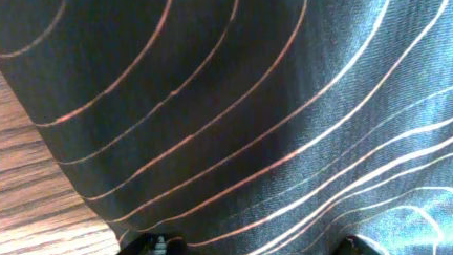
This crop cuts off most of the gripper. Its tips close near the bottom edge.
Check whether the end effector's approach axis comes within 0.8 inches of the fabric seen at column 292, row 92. No
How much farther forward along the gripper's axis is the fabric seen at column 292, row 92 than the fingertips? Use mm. 6 millimetres
